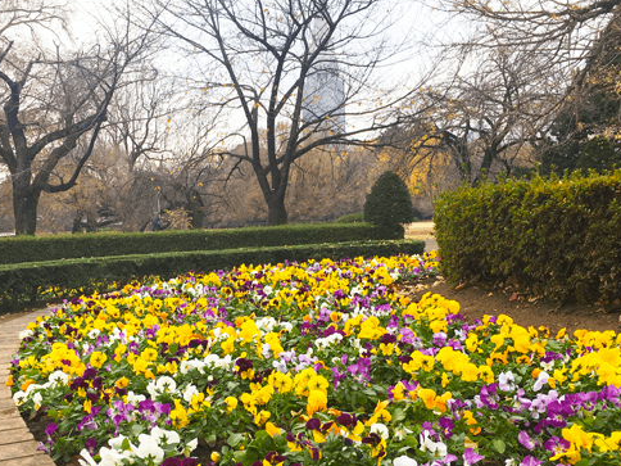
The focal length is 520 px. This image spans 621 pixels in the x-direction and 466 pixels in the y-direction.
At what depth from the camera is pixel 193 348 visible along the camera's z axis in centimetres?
297

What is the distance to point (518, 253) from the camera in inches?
200

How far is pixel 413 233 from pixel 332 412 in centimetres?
3100

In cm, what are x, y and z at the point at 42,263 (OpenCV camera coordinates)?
(-457, 53, 861)

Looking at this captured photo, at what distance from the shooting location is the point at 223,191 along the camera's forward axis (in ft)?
86.6

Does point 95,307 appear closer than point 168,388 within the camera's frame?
No

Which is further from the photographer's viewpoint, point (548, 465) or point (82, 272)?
point (82, 272)

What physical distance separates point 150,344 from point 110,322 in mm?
959

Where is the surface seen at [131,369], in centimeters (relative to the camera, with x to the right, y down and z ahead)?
(-100, 76, 287)

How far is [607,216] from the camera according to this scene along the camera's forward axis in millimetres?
4495

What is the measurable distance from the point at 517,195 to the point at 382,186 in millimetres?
11165

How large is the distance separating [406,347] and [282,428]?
38.1 inches

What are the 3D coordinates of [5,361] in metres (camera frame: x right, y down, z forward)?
(-2.19, 0.92, 3.60)

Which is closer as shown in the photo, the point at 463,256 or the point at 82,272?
the point at 463,256

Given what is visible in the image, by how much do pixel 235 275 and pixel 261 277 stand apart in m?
0.46

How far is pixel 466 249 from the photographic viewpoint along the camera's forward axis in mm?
5708

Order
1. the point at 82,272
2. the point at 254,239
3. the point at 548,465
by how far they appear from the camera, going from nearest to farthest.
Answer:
1. the point at 548,465
2. the point at 82,272
3. the point at 254,239

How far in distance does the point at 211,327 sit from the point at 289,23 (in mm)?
13369

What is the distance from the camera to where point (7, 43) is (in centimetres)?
1647

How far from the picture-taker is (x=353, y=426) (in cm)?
182

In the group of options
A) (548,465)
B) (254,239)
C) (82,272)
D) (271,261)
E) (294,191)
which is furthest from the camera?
(294,191)

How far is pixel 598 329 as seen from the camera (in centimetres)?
422

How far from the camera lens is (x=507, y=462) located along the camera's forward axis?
5.83 feet
